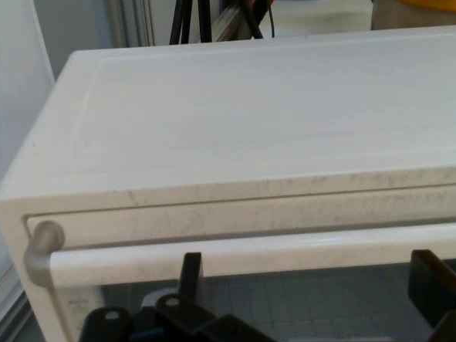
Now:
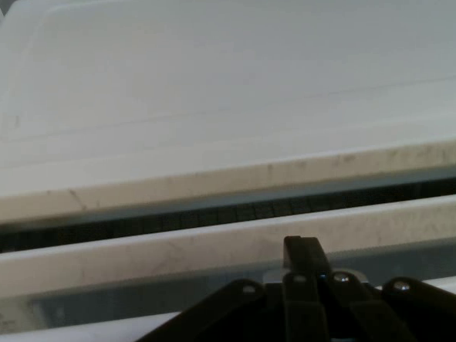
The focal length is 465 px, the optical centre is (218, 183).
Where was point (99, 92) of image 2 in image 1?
[146, 125]
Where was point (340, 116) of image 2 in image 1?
[320, 150]
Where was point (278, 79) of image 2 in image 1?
[278, 122]
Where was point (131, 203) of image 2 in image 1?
[169, 202]
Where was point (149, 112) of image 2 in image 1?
[182, 141]
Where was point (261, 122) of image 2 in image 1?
[263, 151]
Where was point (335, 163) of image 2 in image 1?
[313, 181]
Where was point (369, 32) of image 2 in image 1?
[349, 90]
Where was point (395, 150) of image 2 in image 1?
[355, 175]
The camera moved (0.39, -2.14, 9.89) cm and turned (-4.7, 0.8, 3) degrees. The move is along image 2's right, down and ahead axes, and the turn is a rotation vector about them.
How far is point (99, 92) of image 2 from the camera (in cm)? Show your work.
Match in image 1: (146, 125)
Lens distortion: small
Corrected for the turn = (146, 125) rotated by (4.7, -0.8, -3) degrees = (134, 90)
Parallax in x = 134 − 99 = 35 px
Pixels from centre = 134 − 218 = -84 px
Depth = (focal length × move right − pixels from centre × move ahead) ÷ parallax = (465 × 0.39 − (-84) × 9.89) ÷ 35 = (181.35 − (-830.76)) ÷ 35 = 1012.11 ÷ 35 = 28.9 cm
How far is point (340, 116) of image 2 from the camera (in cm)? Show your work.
Match in image 1: (320, 150)
Lens distortion: small
Corrected for the turn = (320, 150) rotated by (4.7, -0.8, -3) degrees = (311, 106)
Parallax in x = 311 − 340 = -29 px
Pixels from centre = 311 − 218 = 93 px
Depth = (focal length × move right − pixels from centre × move ahead) ÷ parallax = (465 × 0.39 − 93 × 9.89) ÷ (-29) = (181.35 − 919.77) ÷ (-29) = -738.42 ÷ (-29) = 25.5 cm
